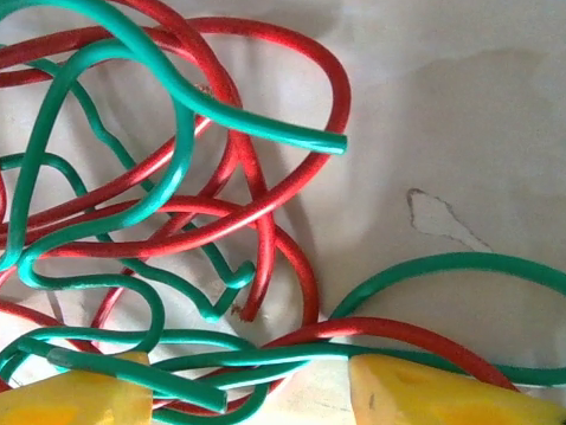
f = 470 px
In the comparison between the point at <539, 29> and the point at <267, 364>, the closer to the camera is the point at <539, 29>.
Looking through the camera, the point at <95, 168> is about eleven centimetres away.
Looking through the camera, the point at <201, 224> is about ten centimetres away.
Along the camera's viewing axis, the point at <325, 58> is eight centimetres out.
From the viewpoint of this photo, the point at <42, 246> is nine centimetres away.
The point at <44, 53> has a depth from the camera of eight centimetres.
